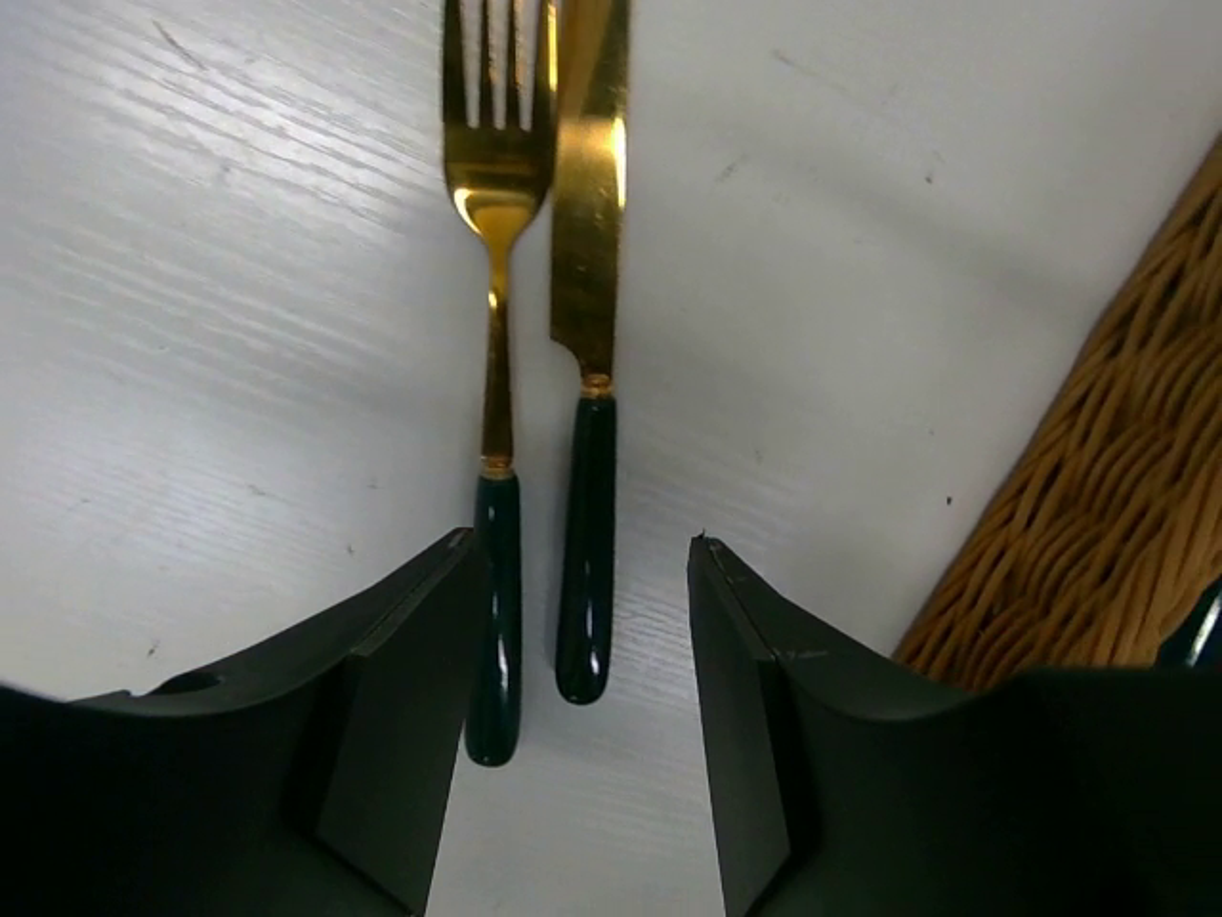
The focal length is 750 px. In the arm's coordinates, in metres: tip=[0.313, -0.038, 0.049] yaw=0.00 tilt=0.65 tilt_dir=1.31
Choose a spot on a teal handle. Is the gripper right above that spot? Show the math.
Teal handle: at (493, 717)
Spot straight below the gripper: (557, 494)
Offset right in the image ≈ -0.018 m
Offset up in the image ≈ -0.057 m
Image right, in the arm's axes = (cos(yaw), sin(yaw)) = (cos(0.00), sin(0.00)) = (1.000, 0.000)
Image up, in the arm's axes = (-sin(yaw), cos(yaw)) = (0.000, 1.000)
Move = offset right × image right + offset up × image up = -0.018 × (1.000, 0.000) + (-0.057) × (0.000, 1.000) = (-0.018, -0.057) m
New position = tip + move = (0.313, -0.038) + (-0.018, -0.057) = (0.295, -0.095) m
Distance to move = √((-0.018)² + (-0.057)²) = 0.060 m
Lined up (within 0.02 m)? 0.060 ≥ 0.02, so no
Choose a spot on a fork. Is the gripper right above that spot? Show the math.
Fork: at (499, 167)
Spot straight below the gripper: (557, 494)
Offset right in the image ≈ -0.012 m
Offset up in the image ≈ 0.075 m
Image right, in the arm's axes = (cos(yaw), sin(yaw)) = (cos(0.00), sin(0.00)) = (1.000, 0.000)
Image up, in the arm's axes = (-sin(yaw), cos(yaw)) = (0.000, 1.000)
Move = offset right × image right + offset up × image up = -0.012 × (1.000, 0.000) + 0.075 × (0.000, 1.000) = (-0.012, 0.075) m
New position = tip + move = (0.313, -0.038) + (-0.012, 0.075) = (0.301, 0.037) m
Distance to move = √((-0.012)² + 0.075²) = 0.076 m
Lined up (within 0.02 m)? 0.076 ≥ 0.02, so no
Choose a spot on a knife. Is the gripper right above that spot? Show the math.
Knife: at (592, 134)
Spot straight below the gripper: (557, 494)
Offset right in the image ≈ 0.008 m
Offset up in the image ≈ 0.083 m
Image right, in the arm's axes = (cos(yaw), sin(yaw)) = (cos(0.00), sin(0.00)) = (1.000, 0.000)
Image up, in the arm's axes = (-sin(yaw), cos(yaw)) = (0.000, 1.000)
Move = offset right × image right + offset up × image up = 0.008 × (1.000, 0.000) + 0.083 × (0.000, 1.000) = (0.008, 0.083) m
New position = tip + move = (0.313, -0.038) + (0.008, 0.083) = (0.321, 0.045) m
Distance to move = √(0.008² + 0.083²) = 0.083 m
Lined up (within 0.02 m)? 0.083 ≥ 0.02, so no
